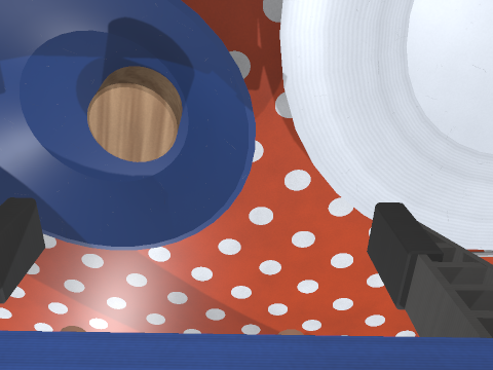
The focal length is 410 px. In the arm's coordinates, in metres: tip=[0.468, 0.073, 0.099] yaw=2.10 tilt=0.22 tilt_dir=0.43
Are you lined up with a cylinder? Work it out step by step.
Cylinder: pixel (136, 114)
Where the gripper would land: (217, 115)
Error right in the image ≈ -0.034 m
Error up in the image ≈ 0.006 m
Image right, in the arm's axes = (cos(yaw), sin(yaw)) = (cos(2.10), sin(2.10)) = (-0.505, 0.863)
Image up, in the arm's axes = (-sin(yaw), cos(yaw)) = (-0.863, -0.505)
Move = error right * image right + error up * image up = -0.034 * (-0.505, 0.863) + 0.006 * (-0.863, -0.505) = (0.012, -0.032) m
Target = tip + move = (0.468, 0.073) + (0.012, -0.032) = (0.480, 0.041) m
Distance to move = sqrt(0.012^2 + (-0.032)^2) = 0.034 m
Lined up (within 0.02 m)? 0.034 >= 0.02, so no
